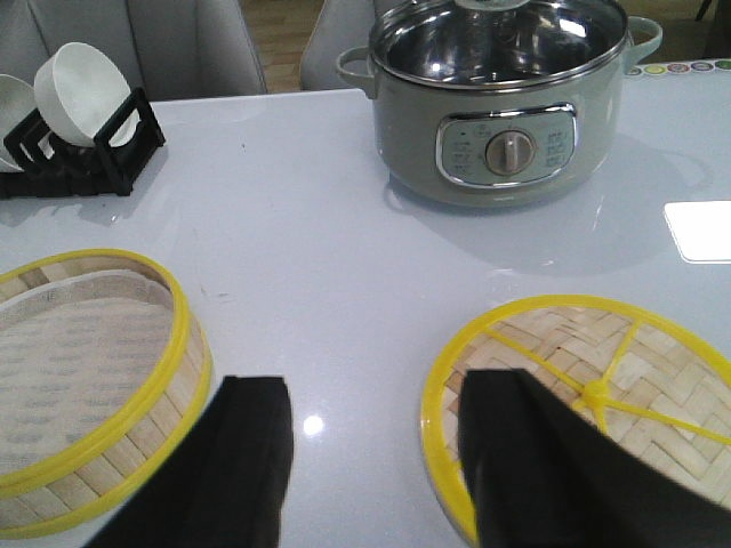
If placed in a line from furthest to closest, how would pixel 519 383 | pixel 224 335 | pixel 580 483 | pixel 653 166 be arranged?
pixel 653 166
pixel 224 335
pixel 519 383
pixel 580 483

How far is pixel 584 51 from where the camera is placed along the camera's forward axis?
531 millimetres

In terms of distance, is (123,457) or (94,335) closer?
(123,457)

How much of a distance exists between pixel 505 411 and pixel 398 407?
33.6cm

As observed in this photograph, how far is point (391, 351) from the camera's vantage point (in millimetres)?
459

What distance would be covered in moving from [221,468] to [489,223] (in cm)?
50.2

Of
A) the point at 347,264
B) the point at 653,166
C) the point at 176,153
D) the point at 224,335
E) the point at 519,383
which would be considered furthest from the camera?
the point at 176,153

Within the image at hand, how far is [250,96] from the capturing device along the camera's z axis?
2.688 feet

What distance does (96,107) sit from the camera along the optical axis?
26.71 inches

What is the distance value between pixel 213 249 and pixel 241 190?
10.3 cm

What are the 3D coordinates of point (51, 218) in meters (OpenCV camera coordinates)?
(-0.360, -0.049, 0.660)

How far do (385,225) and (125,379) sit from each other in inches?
11.05

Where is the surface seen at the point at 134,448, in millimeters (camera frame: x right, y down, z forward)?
(-152, 125, 378)

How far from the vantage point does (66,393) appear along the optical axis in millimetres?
429

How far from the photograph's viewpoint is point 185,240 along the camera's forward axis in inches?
23.51

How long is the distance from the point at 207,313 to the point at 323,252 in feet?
0.410

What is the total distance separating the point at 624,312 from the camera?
43.1 cm

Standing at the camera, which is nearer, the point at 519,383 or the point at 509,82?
the point at 519,383

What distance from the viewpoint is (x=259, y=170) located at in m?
0.680

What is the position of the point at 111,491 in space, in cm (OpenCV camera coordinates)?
(-16.8, 15.4, 38.0)

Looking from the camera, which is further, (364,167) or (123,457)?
(364,167)

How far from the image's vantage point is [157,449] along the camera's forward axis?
15.61 inches

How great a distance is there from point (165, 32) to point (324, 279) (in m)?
0.621
